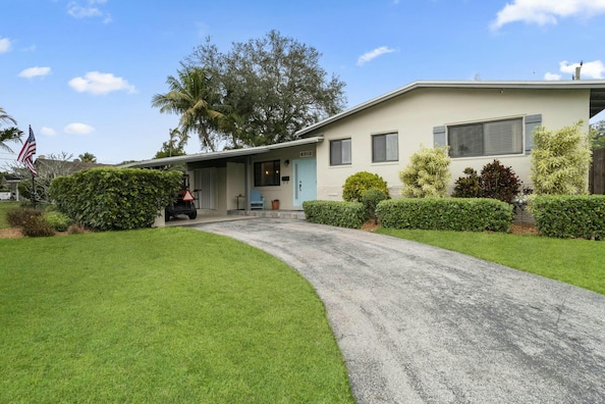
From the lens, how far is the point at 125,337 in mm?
2957

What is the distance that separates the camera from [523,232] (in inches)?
301

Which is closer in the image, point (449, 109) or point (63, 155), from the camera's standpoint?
point (449, 109)

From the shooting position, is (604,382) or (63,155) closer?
(604,382)

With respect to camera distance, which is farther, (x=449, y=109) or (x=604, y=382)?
(x=449, y=109)

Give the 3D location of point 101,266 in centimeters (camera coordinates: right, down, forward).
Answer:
(-332, 106, 538)

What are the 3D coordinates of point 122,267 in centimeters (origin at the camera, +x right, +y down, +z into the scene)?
(-294, 107, 533)

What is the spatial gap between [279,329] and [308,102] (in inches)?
819

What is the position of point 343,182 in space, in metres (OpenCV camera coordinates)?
(1.59, -0.77, 12.27)

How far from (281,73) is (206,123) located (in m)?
6.53

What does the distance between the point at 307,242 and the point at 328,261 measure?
168 centimetres

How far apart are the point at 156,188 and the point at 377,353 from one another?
27.2ft

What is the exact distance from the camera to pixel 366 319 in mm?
3542

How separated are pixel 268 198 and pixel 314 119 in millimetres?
10034

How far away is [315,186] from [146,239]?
726 cm

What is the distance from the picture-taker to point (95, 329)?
3111mm

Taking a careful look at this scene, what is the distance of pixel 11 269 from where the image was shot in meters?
5.17

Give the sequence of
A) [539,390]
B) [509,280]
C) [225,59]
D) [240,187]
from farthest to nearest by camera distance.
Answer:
1. [225,59]
2. [240,187]
3. [509,280]
4. [539,390]

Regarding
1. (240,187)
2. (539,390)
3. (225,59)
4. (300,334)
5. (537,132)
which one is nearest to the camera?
(539,390)

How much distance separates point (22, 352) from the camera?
106 inches

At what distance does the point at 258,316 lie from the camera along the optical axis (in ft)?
11.3

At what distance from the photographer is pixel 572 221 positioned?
6675mm

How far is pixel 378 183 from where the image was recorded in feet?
35.6
